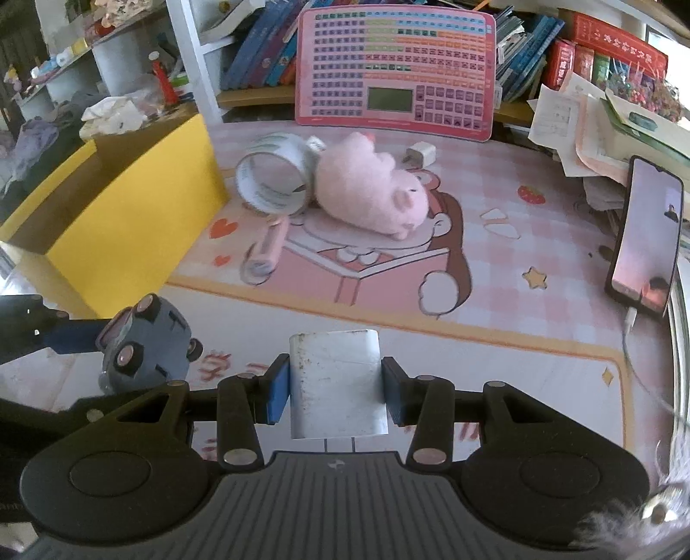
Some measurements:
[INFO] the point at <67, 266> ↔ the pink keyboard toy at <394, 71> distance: 47.9 centimeters.
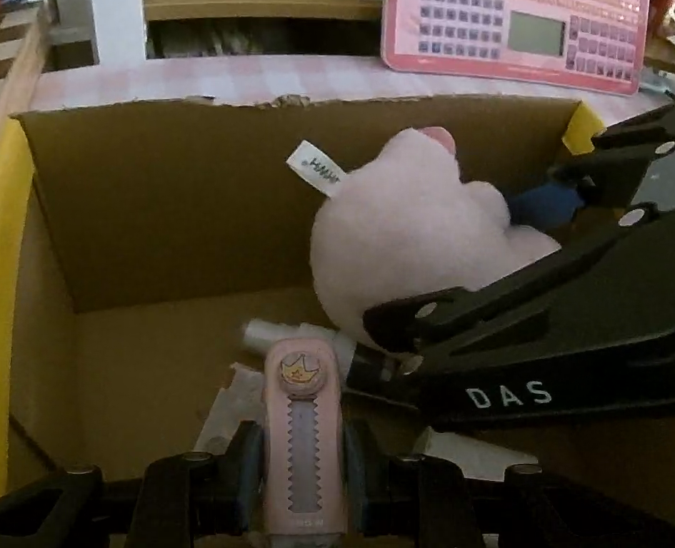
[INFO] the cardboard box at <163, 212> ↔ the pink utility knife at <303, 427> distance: 11.4 centimeters.
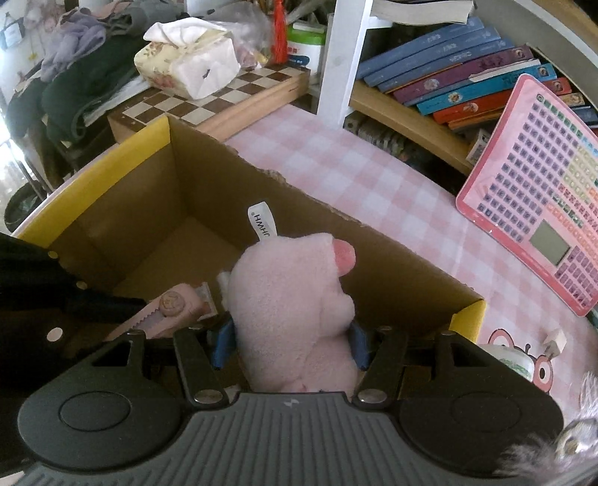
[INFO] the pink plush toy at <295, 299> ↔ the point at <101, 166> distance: 14.9 centimeters.
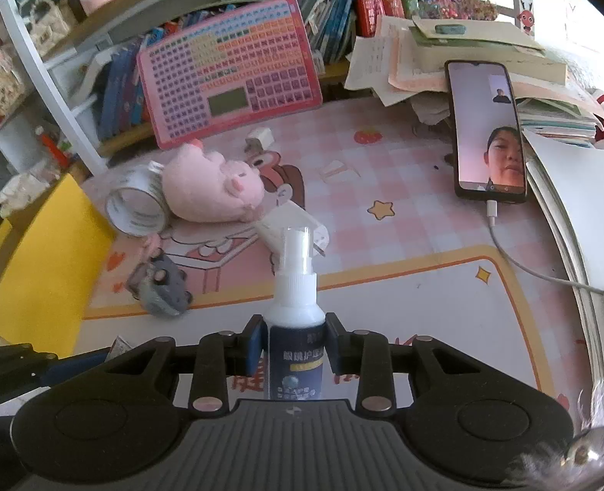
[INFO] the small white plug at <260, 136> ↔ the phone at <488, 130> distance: 28.0 centimeters.
